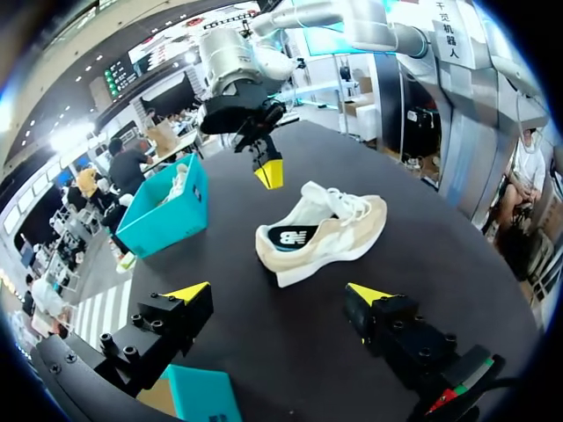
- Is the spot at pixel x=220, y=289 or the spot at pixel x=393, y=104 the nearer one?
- The spot at pixel x=220, y=289.
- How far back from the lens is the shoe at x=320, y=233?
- Around 11.1in.
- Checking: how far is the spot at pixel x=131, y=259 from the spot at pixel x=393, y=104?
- Around 112.4in.
